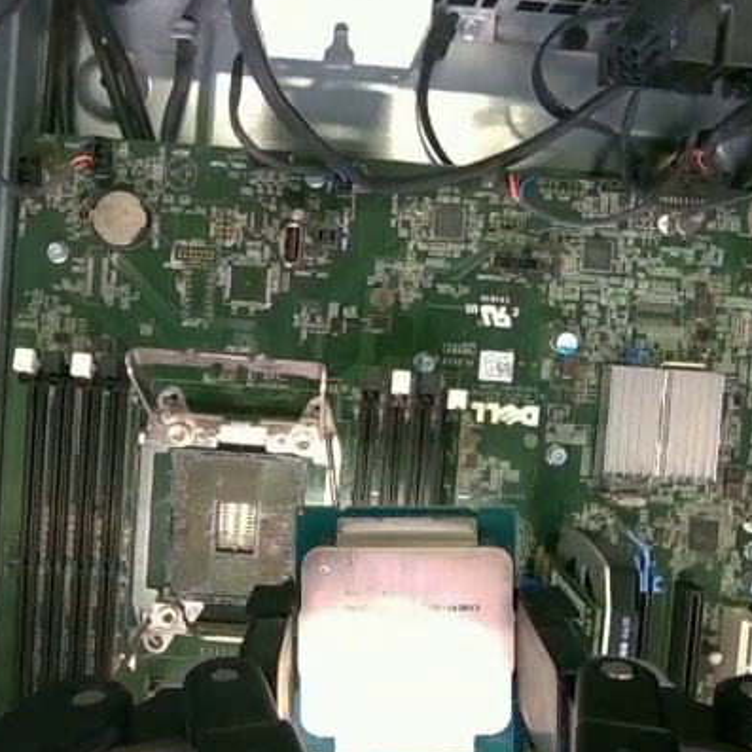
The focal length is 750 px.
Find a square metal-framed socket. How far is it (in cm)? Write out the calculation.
Position in the image: (224, 529)
Endpoints: (231, 354), (237, 602)
Span in pixels = sqrt((237 - 231)^2 + (602 - 354)^2) = 248 px
Real span ≈ 9.6 cm
Depth = focal length * real span / span in pixels = 750 * 9.6 / 248 = 29.0 cm
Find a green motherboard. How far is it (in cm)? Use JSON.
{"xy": [521, 283], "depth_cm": 29.0}
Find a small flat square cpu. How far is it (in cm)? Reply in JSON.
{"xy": [404, 650], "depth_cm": 14.7}
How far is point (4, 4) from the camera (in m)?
0.264
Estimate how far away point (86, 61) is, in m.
0.298
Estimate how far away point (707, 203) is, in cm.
28.4
